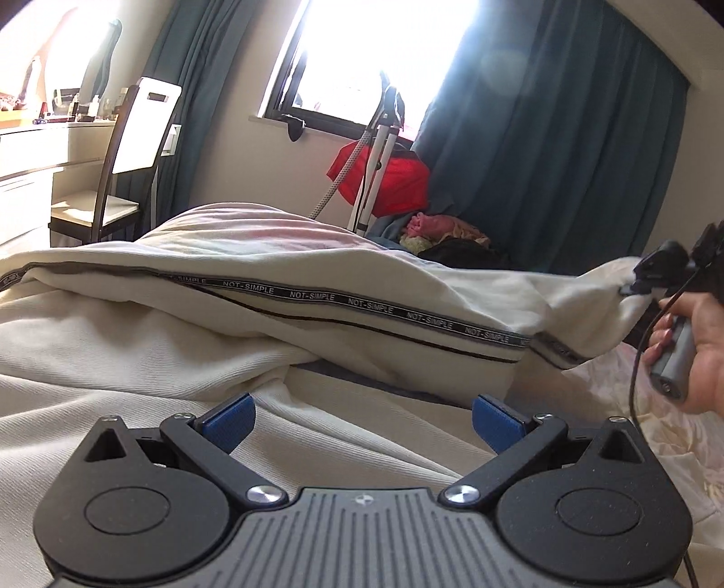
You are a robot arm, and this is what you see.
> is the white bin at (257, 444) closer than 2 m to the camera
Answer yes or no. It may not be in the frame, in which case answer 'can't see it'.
can't see it
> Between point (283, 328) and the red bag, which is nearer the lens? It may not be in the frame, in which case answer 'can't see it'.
point (283, 328)
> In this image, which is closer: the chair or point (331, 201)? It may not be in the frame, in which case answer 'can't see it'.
chair
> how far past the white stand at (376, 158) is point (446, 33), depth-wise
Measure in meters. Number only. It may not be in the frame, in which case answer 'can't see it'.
0.26
